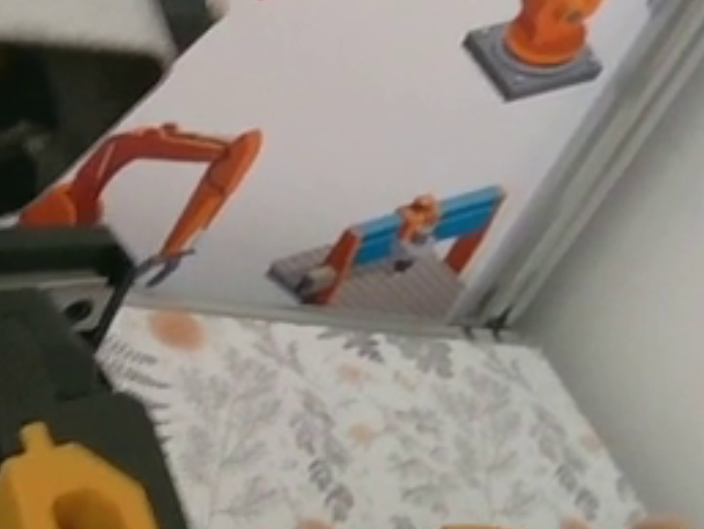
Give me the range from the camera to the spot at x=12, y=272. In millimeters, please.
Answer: 168 millimeters
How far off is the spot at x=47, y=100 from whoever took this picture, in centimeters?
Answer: 10.7 centimeters
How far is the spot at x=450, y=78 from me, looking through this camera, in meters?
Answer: 0.803 meters
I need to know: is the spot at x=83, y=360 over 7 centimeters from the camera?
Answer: yep
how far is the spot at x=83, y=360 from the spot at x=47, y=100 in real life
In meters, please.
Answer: 0.056 meters
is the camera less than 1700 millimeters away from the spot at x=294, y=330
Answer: yep
